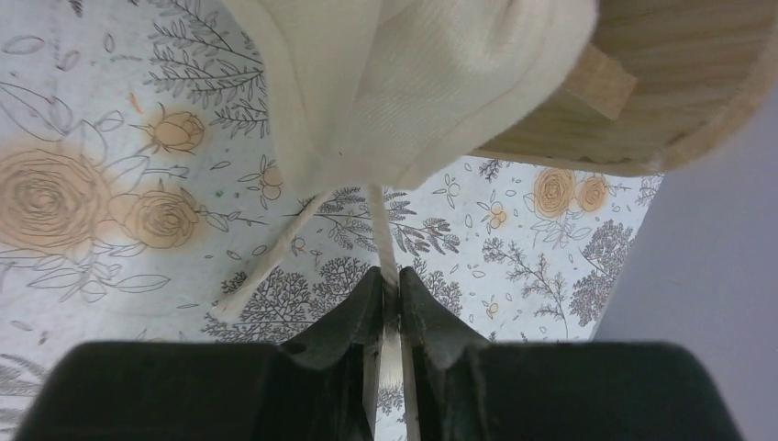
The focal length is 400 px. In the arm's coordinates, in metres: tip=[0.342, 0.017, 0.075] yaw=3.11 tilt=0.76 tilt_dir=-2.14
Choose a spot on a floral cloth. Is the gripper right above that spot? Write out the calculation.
Floral cloth: pixel (150, 204)
Going straight down, the gripper lands at: (333, 230)
Offset right in the image: about -0.083 m
Offset up in the image: about 0.021 m
Image right, in the arm's axes = (cos(yaw), sin(yaw)) = (cos(3.11), sin(3.11)) = (-1.000, 0.032)
Image up, in the arm's axes = (-sin(yaw), cos(yaw)) = (-0.032, -1.000)
Move = offset right * image right + offset up * image up = -0.083 * (-1.000, 0.032) + 0.021 * (-0.032, -1.000) = (0.082, -0.024) m
New position = tip + move = (0.342, 0.017) + (0.082, -0.024) = (0.424, -0.007) m
Distance to move = sqrt(0.082^2 + (-0.024)^2) = 0.085 m
Lined up (within 0.02 m)? 0.085 >= 0.02, so no
